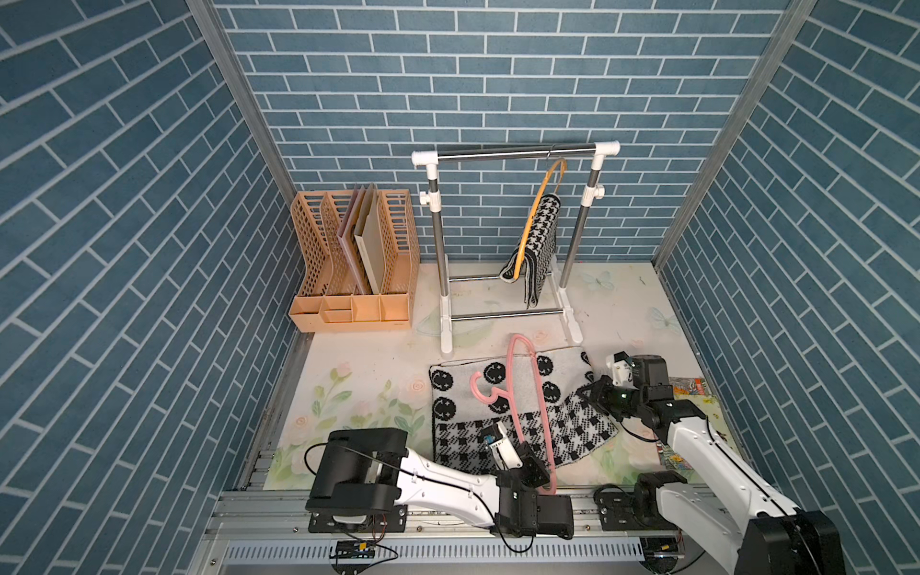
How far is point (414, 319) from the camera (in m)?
1.079
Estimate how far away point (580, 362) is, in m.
0.946
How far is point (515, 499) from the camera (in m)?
0.540
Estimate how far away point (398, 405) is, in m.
0.907
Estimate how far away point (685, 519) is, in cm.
57.3
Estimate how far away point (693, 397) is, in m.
0.914
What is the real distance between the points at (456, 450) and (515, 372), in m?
0.249
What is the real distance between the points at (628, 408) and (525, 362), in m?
0.308
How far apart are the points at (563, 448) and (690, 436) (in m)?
0.313
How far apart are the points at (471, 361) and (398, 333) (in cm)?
23.8
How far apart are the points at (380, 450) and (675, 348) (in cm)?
91.5
